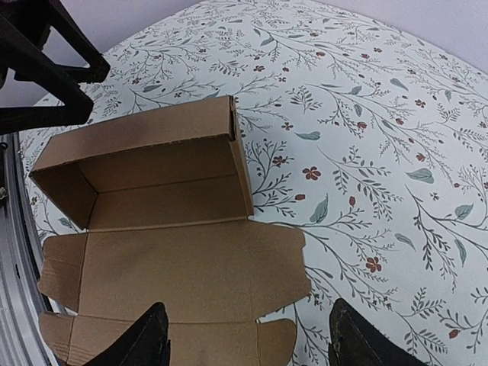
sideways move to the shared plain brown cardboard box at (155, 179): left 9.2 cm
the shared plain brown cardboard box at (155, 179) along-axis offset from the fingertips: 17.1 cm
